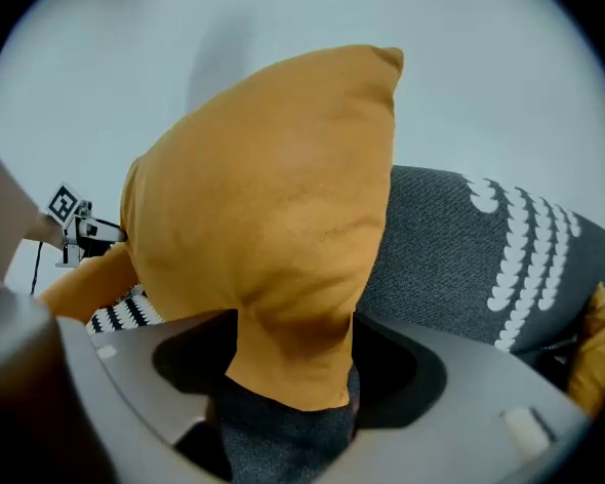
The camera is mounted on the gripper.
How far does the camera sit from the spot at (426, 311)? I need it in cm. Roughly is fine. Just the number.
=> 17
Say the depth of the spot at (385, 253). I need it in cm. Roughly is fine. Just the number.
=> 18
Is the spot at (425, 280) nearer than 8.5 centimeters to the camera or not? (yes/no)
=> No
